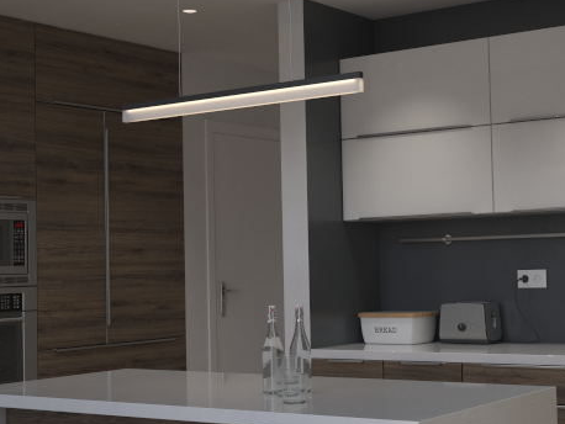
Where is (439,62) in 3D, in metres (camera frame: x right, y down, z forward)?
(0.73, -0.69, 5.01)

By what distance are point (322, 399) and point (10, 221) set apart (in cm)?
637

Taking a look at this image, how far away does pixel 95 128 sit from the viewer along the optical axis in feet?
19.5

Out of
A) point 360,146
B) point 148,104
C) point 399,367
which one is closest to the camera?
point 148,104

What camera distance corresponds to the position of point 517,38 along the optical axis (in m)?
4.77

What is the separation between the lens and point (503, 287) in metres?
5.13

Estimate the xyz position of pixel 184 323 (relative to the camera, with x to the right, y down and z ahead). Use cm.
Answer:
(-56, 64, 638)

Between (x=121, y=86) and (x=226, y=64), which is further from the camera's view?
(x=226, y=64)

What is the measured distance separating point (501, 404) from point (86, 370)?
10.8 ft

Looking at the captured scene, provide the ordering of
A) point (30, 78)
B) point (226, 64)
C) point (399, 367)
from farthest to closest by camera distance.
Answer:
point (226, 64), point (30, 78), point (399, 367)

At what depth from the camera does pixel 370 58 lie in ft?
17.3

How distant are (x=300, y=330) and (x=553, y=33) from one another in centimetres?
207

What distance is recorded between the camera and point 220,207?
263 inches

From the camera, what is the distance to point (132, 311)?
19.9ft

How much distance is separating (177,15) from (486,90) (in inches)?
64.6

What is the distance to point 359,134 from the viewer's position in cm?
529

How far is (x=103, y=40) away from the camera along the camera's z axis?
19.7 feet

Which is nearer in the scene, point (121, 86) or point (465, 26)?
point (465, 26)

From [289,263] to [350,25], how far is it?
1252 millimetres

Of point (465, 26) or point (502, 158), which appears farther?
point (465, 26)

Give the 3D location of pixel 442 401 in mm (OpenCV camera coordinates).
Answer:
(442, 525, 3005)

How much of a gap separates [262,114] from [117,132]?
1247 mm

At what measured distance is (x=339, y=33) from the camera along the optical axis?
212 inches
